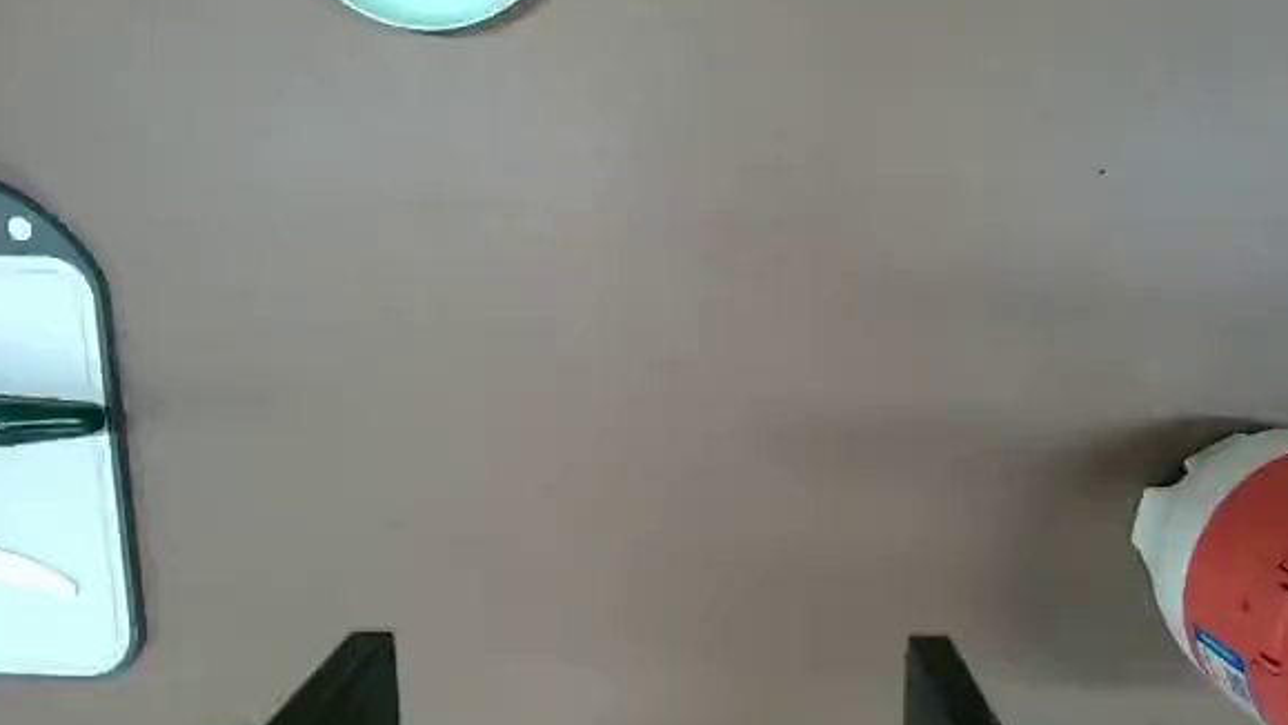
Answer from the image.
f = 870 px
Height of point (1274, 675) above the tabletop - 16.4 centimeters
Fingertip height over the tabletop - 41.8 centimeters
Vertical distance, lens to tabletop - 56.1 centimeters
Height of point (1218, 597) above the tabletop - 11.7 centimeters
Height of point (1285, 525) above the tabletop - 13.1 centimeters
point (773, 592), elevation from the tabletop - 0.0 centimeters
